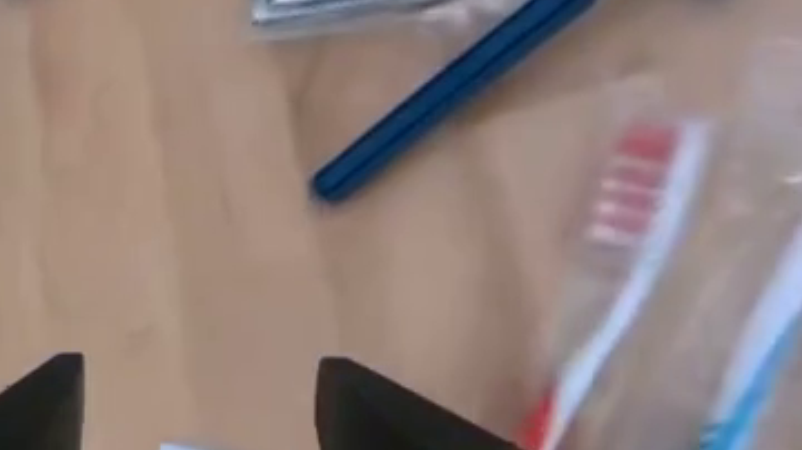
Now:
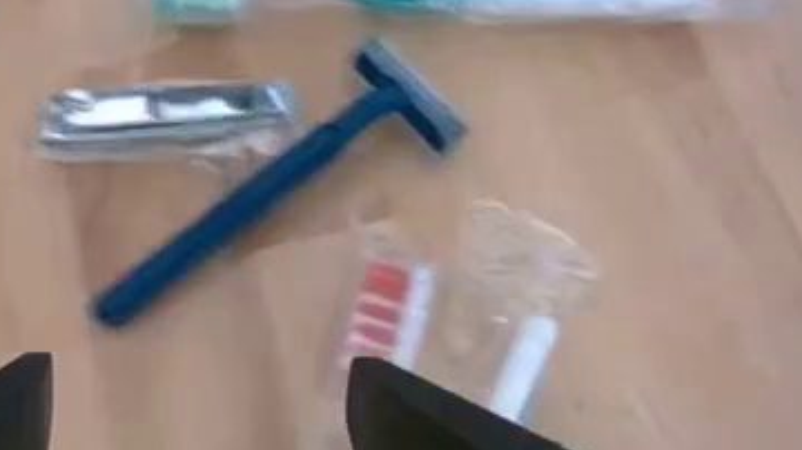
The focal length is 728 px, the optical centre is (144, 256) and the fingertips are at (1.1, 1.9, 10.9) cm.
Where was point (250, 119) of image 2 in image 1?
out of view
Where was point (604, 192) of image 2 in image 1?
out of view
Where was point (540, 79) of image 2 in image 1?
out of view
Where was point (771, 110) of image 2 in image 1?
out of view
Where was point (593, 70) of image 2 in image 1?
out of view
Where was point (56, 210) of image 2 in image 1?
[268, 91]
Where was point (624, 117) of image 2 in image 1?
out of view
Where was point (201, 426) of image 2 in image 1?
[429, 300]
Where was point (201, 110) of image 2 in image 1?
out of view
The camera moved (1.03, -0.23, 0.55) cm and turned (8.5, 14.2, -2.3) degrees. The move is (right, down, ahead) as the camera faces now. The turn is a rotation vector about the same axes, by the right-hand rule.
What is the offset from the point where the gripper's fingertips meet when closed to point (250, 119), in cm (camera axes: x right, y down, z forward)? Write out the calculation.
Same point in image 1: out of view, so can't triangulate
Depth by eye ≈ 21.7 cm
Right of the camera = (x - centre x) * depth / focal length = (250 - 144) * 21.7 / 728 = 3.2 cm
Down from the camera = (y - centre y) * depth / focal length = (119 - 256) * 21.7 / 728 = -4.1 cm
From the fingertips = (right, down, depth) - fingertips = (3.2, -4.1, 21.7) - (1.1, 1.9, 10.9) = (2.1, -6.0, 10.8) cm
Between the fingers? no
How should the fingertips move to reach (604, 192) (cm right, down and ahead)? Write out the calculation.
Same point in image 1: out of view, so can't triangulate
Depth by eye ≈ 19.3 cm
Right of the camera = (x - centre x) * depth / focal length = (604 - 144) * 19.3 / 728 = 12.2 cm
Down from the camera = (y - centre y) * depth / focal length = (192 - 256) * 19.3 / 728 = -1.7 cm
From the fingertips = (right, down, depth) - fingertips = (12.2, -1.7, 19.3) - (1.1, 1.9, 10.9) = (11.1, -3.6, 8.4) cm
Between the fingers? no
